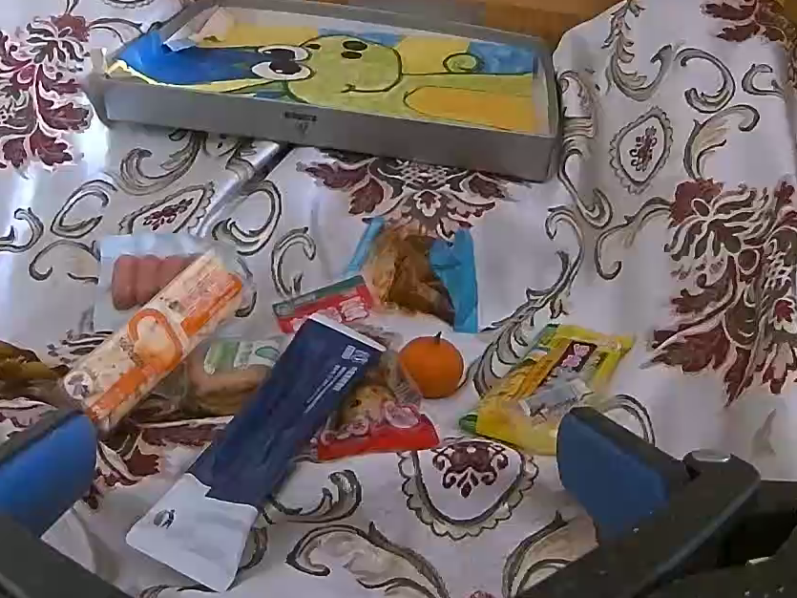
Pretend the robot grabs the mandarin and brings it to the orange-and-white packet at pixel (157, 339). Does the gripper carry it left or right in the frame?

left

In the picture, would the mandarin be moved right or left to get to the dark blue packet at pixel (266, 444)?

left

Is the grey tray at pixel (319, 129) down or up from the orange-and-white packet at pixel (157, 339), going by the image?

up

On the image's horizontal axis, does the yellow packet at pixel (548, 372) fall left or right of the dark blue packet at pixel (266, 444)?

right

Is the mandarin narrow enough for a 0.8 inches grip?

no

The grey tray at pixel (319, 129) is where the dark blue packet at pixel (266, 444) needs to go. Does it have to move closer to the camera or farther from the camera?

farther

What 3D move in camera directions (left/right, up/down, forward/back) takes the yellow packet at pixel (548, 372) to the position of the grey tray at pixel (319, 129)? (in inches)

left: 4.9, up: 6.0, forward: 5.9

